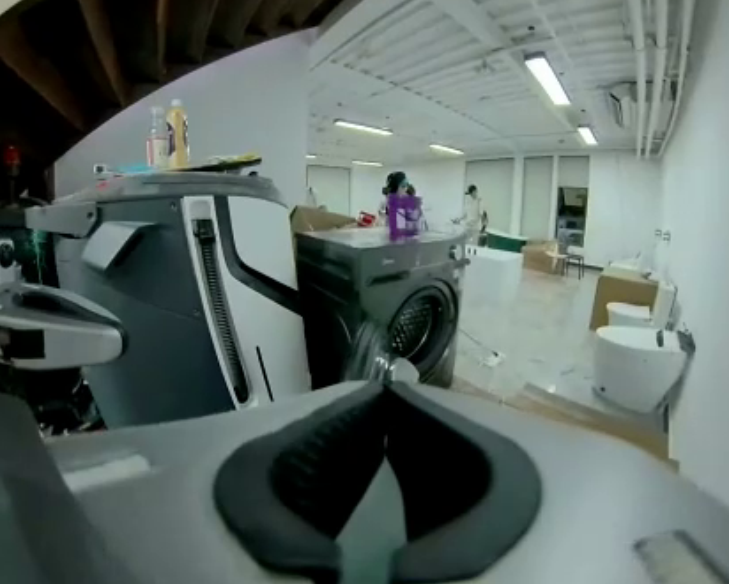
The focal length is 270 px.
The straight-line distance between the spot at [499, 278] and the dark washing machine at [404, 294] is 279 cm.
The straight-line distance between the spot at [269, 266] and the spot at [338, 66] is 285 cm.
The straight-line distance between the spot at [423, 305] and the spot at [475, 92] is 335 cm.
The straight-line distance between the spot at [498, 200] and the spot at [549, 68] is 374 cm.
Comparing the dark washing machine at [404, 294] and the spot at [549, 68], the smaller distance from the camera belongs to the dark washing machine at [404, 294].
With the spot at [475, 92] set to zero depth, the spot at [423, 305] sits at -163 cm.
